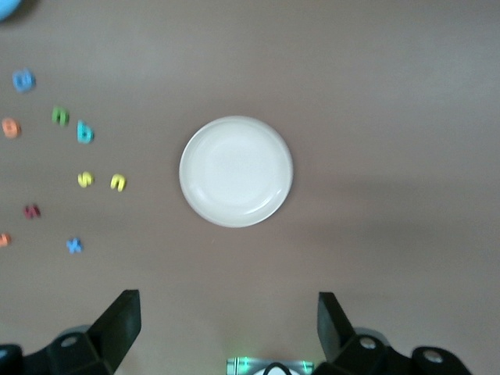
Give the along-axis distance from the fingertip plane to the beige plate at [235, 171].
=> About 0.401 m.
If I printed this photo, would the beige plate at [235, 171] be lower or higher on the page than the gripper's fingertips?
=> Higher.
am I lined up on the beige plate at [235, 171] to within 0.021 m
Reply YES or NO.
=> NO.
